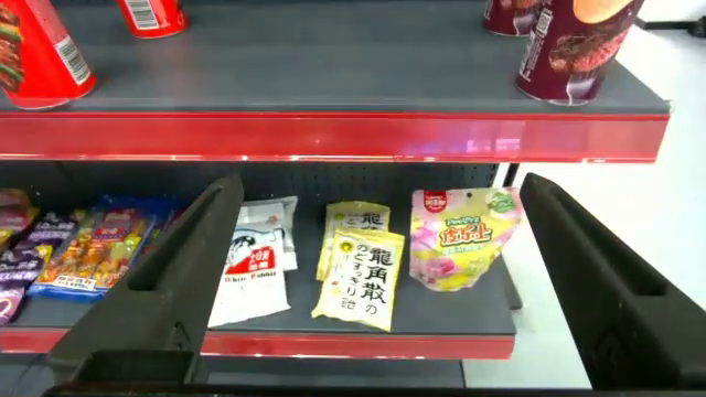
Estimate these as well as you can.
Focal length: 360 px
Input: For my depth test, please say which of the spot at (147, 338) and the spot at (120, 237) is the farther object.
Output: spot at (120, 237)
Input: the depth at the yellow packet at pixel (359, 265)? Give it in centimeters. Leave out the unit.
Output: 66
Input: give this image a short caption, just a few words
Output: robot gripper facing snack shelves
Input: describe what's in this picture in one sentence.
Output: a black two-fingered gripper faces store-style shelves with red edges, with cans on the upper shelf and colorful candy bags on the lower one.
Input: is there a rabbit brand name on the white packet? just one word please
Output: yes
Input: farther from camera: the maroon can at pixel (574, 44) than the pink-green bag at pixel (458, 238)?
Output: No.
